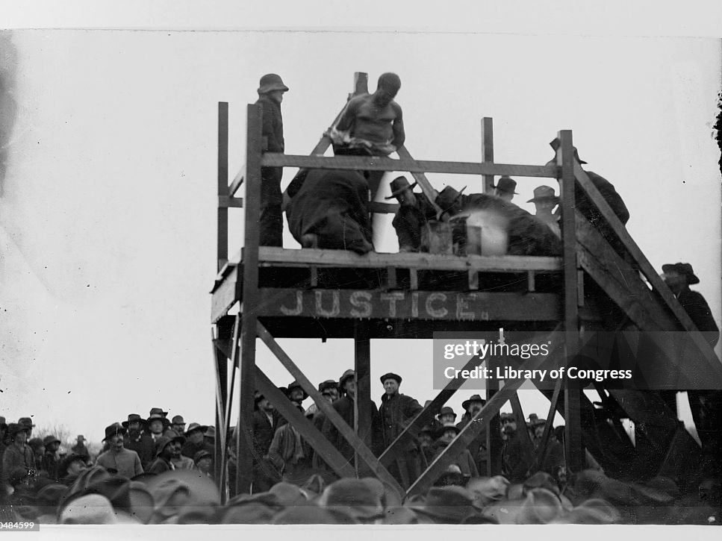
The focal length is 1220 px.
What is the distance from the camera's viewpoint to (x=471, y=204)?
11.3 metres

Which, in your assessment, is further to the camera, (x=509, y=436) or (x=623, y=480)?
(x=509, y=436)

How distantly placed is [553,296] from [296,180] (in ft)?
8.50

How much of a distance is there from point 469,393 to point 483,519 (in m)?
1.64

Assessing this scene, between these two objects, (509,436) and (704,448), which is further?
(509,436)

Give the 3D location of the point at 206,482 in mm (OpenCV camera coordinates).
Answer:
(-1483, 2034, 11723)

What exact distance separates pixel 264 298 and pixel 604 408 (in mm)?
3735

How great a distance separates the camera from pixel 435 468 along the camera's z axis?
11126mm

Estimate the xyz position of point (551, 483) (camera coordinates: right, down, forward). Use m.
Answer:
(1.77, 1.98, 11.39)

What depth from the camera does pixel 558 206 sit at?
11402mm

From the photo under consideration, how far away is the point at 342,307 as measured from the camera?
10851mm

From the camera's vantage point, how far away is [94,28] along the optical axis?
37.5ft

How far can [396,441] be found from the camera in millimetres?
11759

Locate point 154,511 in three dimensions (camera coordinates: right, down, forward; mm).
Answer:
(-1890, 2204, 11168)

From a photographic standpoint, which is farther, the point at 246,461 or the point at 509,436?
the point at 509,436

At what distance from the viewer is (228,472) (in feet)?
40.5

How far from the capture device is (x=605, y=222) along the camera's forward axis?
11396mm

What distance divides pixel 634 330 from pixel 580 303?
27.8 inches

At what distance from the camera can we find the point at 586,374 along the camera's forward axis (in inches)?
449

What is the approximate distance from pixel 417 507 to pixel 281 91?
160 inches

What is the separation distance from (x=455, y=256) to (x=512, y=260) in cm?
53
